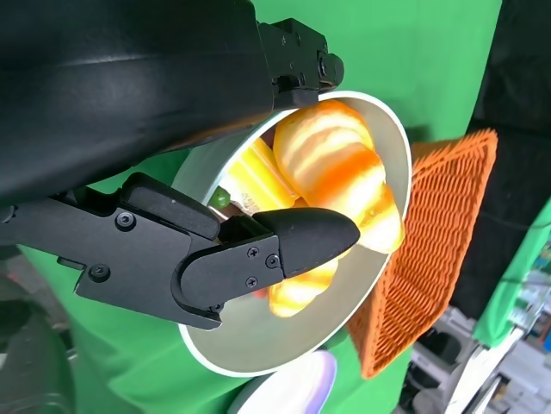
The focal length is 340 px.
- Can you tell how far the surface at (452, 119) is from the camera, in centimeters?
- 45.0cm.
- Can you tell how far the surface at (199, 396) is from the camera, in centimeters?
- 34.1cm.
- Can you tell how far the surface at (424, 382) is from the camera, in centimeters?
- 143.8cm.
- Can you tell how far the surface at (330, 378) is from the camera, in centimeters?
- 49.1cm.
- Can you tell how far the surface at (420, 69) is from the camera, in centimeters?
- 36.6cm.
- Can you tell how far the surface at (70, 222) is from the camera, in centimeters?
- 8.5cm.
